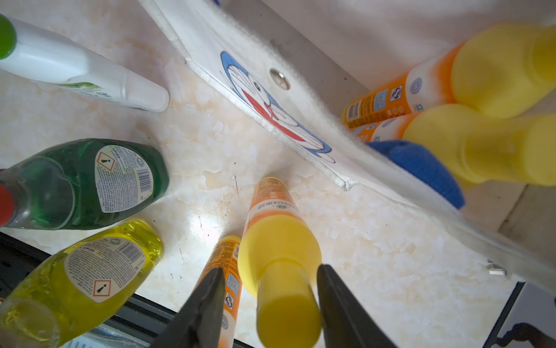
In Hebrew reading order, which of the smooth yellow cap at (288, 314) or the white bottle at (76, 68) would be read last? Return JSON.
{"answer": "the white bottle"}
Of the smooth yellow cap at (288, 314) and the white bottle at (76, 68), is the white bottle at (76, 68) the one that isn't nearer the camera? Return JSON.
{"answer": "yes"}
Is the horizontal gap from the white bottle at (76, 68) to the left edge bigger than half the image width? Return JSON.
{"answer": "no"}
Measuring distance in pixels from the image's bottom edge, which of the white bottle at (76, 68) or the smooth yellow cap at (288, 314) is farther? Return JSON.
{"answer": "the white bottle"}
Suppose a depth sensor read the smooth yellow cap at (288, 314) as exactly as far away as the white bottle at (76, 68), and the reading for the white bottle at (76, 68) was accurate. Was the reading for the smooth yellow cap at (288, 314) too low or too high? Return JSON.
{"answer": "too high"}
